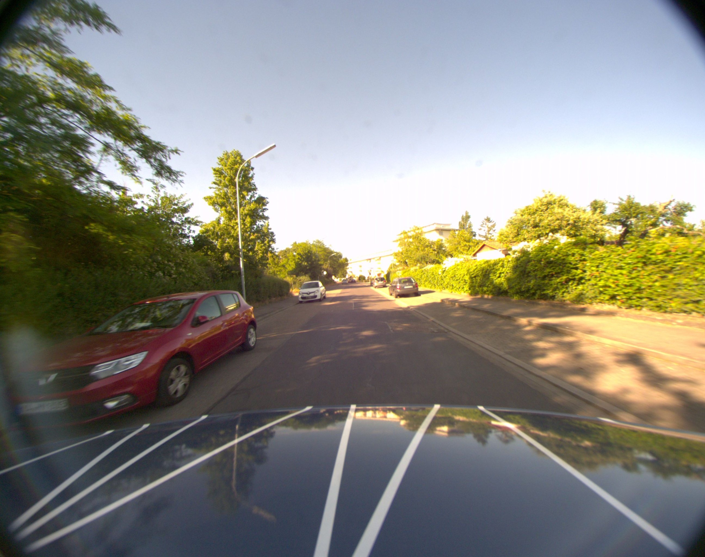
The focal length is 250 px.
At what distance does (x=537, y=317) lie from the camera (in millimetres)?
7569

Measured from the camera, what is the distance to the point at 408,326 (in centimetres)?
852

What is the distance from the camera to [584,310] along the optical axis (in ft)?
23.9

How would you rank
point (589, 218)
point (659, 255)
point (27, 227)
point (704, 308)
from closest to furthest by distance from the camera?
1. point (704, 308)
2. point (659, 255)
3. point (27, 227)
4. point (589, 218)

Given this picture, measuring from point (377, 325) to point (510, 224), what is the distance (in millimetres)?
9627

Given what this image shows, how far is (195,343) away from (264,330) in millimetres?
5396

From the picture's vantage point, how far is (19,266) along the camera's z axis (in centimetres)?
416

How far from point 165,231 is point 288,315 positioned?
630cm

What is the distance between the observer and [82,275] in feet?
22.7

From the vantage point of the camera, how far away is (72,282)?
5925mm

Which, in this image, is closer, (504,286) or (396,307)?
(504,286)

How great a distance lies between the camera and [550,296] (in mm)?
8248

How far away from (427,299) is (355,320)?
7451 mm

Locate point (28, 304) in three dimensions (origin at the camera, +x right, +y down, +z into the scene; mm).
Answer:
(-6455, 456, 4911)

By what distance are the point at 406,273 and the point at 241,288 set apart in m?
21.6

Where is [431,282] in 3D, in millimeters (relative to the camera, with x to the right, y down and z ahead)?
(6591, 125, 21127)

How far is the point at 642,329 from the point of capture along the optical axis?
548cm

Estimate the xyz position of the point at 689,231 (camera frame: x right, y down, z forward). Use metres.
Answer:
(16.35, -2.44, 12.08)

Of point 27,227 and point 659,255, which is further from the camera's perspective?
point 27,227

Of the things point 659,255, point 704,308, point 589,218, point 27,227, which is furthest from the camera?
point 589,218

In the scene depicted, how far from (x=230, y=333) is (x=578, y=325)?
26.9ft

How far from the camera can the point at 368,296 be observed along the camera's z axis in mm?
20896
